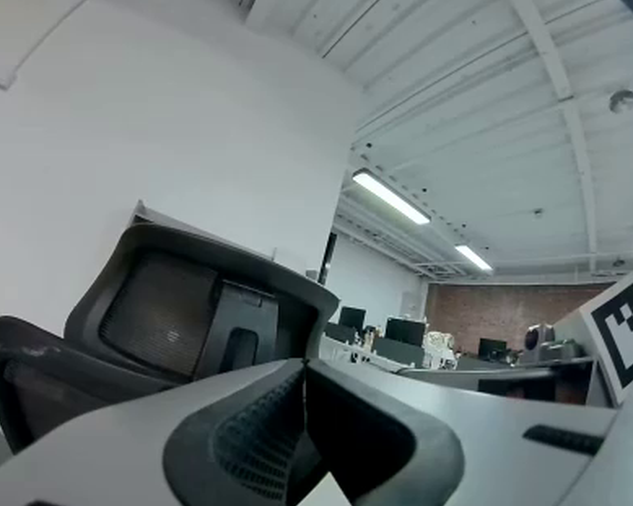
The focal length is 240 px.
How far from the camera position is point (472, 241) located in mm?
4050

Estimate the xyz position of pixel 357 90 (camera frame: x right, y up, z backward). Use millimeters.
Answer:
(336, 1292, -1718)

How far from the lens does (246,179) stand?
1197mm

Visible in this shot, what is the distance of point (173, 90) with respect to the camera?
0.98 m

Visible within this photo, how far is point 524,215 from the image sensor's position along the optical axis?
9.119 ft

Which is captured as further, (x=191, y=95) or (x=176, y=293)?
(x=191, y=95)

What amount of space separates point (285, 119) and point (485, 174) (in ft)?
7.50

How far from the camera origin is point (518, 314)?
14.222 feet

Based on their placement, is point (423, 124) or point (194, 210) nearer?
point (194, 210)

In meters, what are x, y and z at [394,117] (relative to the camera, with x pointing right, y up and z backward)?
(0.715, 1.211, -1.989)

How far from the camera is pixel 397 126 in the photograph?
6.830 feet

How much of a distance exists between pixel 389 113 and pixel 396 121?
115 millimetres

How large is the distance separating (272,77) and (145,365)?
1.63 m

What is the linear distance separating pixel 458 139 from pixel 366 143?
2.995 feet

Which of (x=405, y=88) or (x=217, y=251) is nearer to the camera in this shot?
(x=217, y=251)

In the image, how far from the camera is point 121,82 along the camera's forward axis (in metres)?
0.82

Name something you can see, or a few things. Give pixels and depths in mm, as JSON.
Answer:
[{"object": "brick wall", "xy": [524, 314], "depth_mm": 4215}]

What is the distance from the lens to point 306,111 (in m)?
1.43
